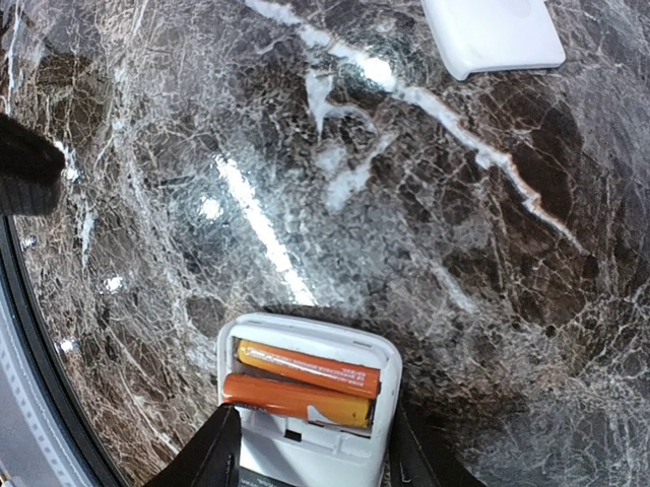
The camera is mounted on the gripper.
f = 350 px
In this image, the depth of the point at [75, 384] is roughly 6.2 in.
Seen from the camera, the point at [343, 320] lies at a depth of 3.9 in.
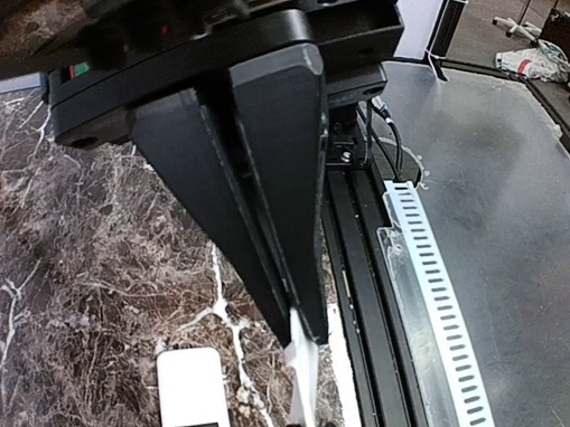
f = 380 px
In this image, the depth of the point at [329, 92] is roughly 4.9 in.
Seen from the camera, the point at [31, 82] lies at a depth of 22.1 in.
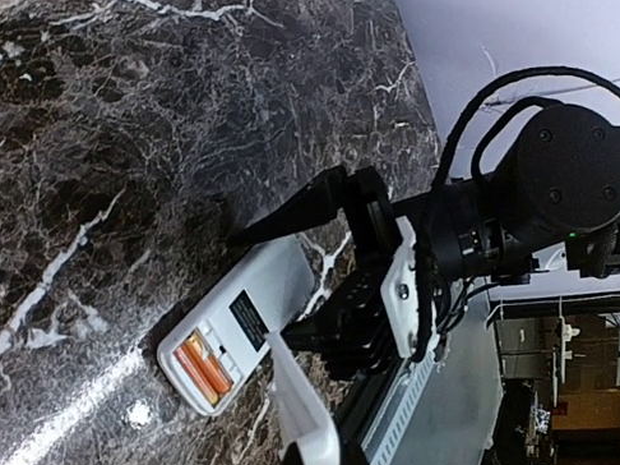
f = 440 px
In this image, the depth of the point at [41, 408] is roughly 6.4 in.
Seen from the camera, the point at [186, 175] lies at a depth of 9.9 in.
